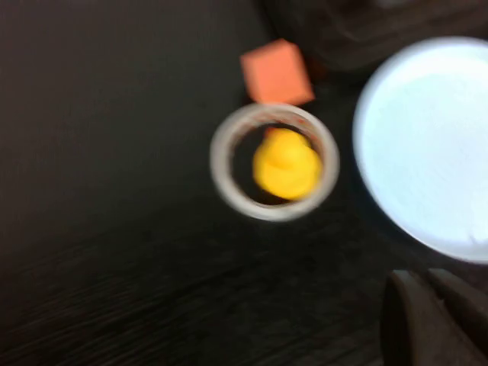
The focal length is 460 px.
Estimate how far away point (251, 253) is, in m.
0.362
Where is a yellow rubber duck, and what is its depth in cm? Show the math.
Location: (287, 165)
Edges: (257, 149), (318, 180)
Apparent size = sqrt((318 - 257)**2 + (180 - 149)**2) = 68 px
True size ~ 5.8 cm
Depth = focal length * true size / apparent size = 460 * 5.8 / 68 = 39.2 cm
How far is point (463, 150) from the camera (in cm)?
39.5
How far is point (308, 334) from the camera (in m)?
0.346
